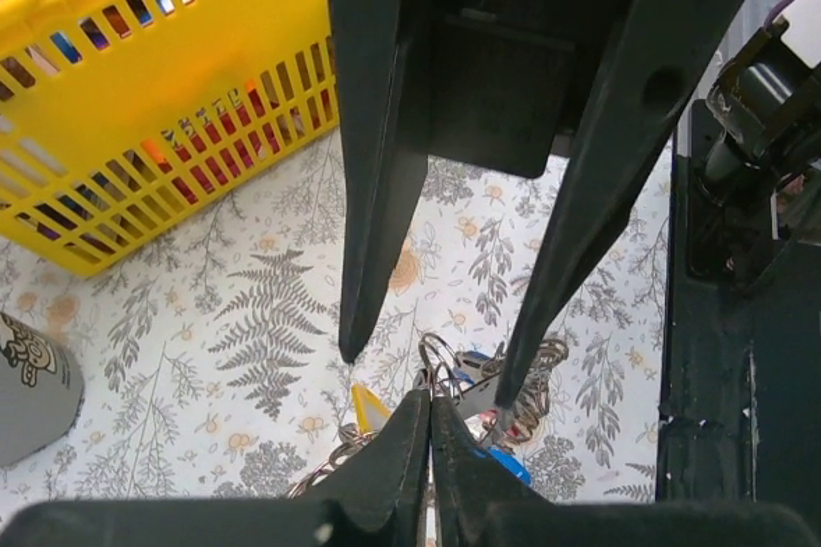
How much lateral travel brings the tool tip in line with the basket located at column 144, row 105? Round it. Answer: Just about 21 cm to the left.
how far ahead along the gripper direction is the basket
Round it. Answer: Approx. 30 cm.
